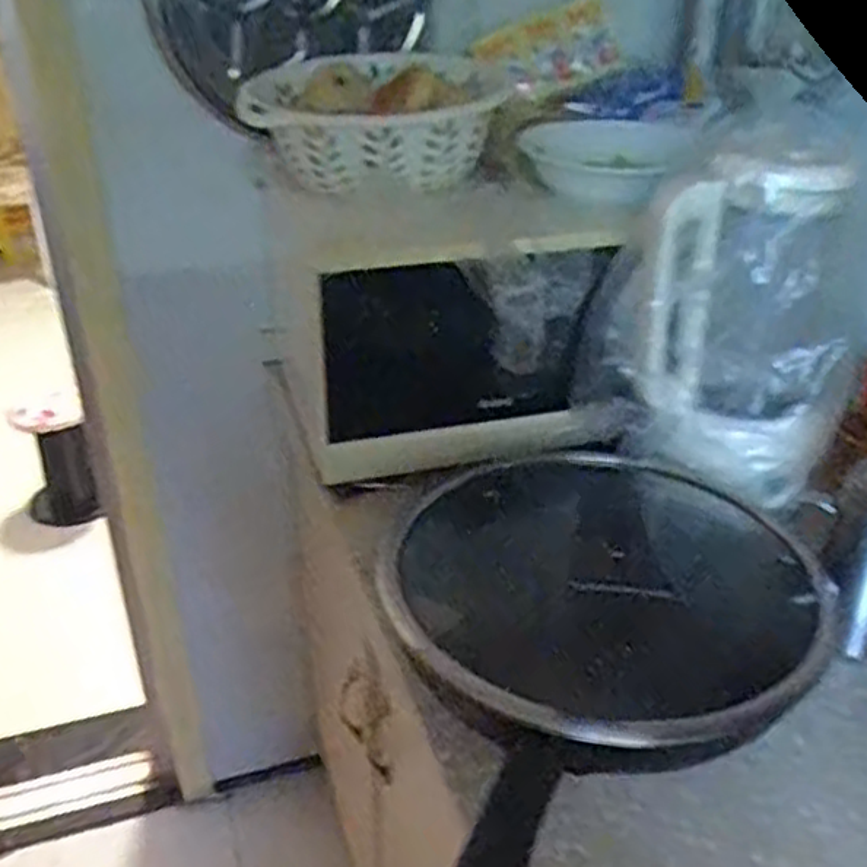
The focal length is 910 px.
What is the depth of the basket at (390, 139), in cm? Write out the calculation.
Edges: (236, 94), (513, 89)
Actual span ≈ 29.7 cm
Span in the image = sqrt((513 - 236)^2 + (94 - 89)^2) = 277 px
Distance from the camera = focal length * actual span / span in the image = 910 * 29.7 / 277 = 97.6 cm
